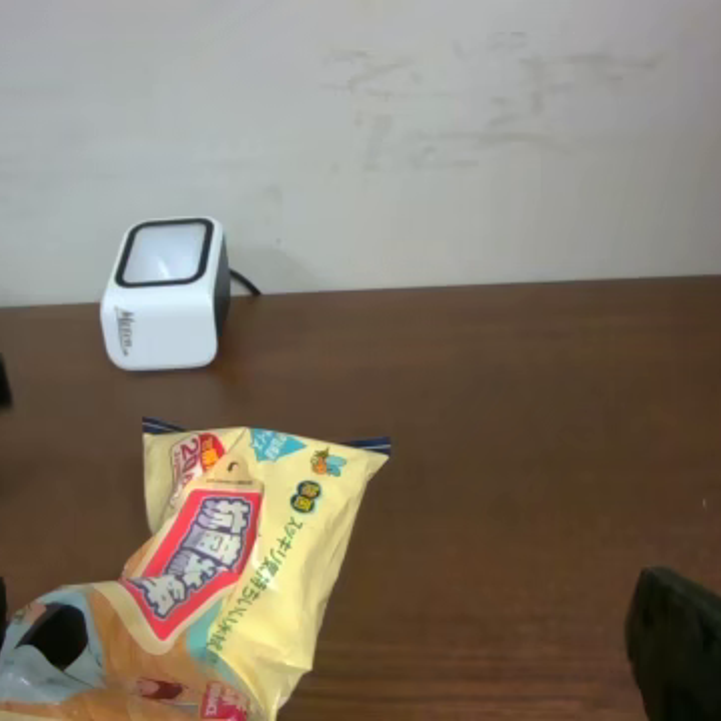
Input: How far away from the viewer does the packet sit? Roughly is fine. Don't use digits.
Output: twenty-five centimetres
Input: Which side would I find the packet on relative to my fingers, left or right?
Output: left
Input: wrist view, how much up or down to line the jaws with the packet? Roughly is fine. Don't use digits.
Output: down by thirteen centimetres
